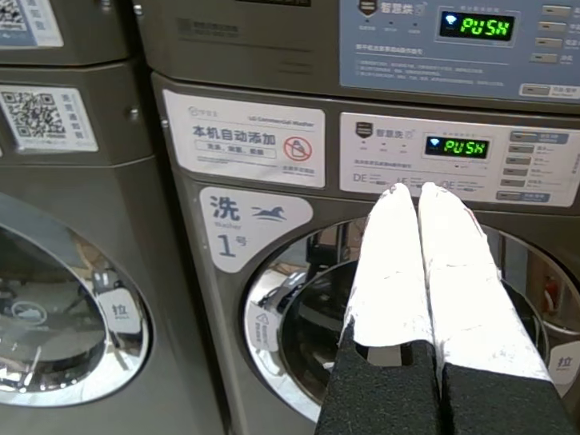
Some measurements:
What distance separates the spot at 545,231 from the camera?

Estimated at 61.3 cm.

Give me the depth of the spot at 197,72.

The spot at 197,72 sits about 58.1 cm away.

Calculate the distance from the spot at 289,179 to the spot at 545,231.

Somewhere around 32.5 cm.

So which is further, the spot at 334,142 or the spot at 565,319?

The farther one is the spot at 565,319.

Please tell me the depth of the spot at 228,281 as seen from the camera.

78.4 cm from the camera.

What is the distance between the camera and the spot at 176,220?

I'd estimate 81.0 cm.

